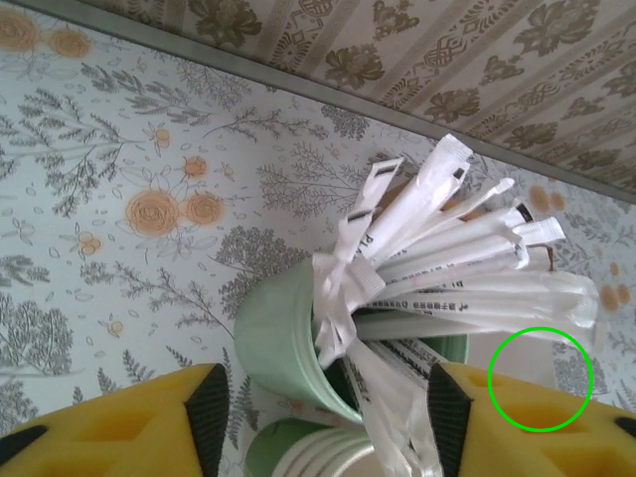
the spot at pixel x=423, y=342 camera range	24.4 cm
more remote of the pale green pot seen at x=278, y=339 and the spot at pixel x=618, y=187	the spot at pixel x=618, y=187
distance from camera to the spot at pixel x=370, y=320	26.2 cm
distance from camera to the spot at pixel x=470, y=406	6.8 cm
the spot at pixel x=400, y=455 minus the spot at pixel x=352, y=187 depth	-27.6 cm
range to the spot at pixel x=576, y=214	57.4 cm
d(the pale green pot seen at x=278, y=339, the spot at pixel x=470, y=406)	16.5 cm
